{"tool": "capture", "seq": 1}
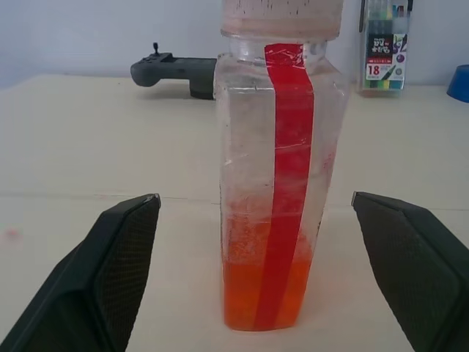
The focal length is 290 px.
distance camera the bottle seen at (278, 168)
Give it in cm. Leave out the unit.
10.3
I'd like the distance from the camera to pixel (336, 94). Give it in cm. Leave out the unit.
9.2
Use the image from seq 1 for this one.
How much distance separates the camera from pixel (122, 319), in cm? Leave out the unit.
6.8
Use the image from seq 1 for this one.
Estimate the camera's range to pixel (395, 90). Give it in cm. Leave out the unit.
48.7
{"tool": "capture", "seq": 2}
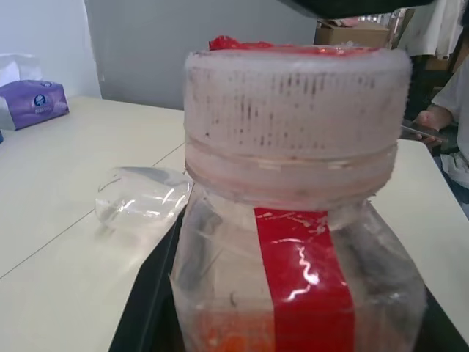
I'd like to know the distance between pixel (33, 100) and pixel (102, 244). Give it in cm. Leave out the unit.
42.7
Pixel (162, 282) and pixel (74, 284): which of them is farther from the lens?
pixel (74, 284)
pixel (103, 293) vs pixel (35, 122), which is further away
pixel (35, 122)
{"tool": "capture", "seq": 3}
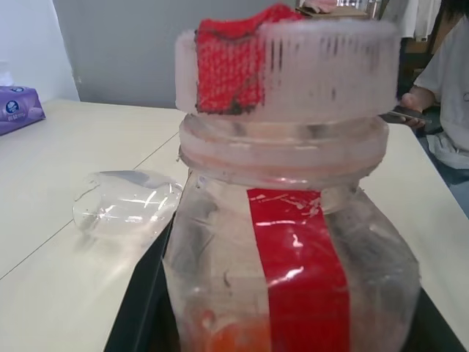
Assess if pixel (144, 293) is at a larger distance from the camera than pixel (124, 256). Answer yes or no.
no
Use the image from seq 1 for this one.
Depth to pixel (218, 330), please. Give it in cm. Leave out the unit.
15.5
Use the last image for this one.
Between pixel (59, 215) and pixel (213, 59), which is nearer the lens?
pixel (213, 59)
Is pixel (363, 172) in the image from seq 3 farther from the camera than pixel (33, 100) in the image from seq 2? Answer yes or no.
no
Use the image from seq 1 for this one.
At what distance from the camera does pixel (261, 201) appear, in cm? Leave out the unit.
11.0
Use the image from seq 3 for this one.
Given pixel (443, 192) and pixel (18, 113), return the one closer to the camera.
pixel (443, 192)
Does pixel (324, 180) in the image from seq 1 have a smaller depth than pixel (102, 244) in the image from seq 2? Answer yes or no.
yes
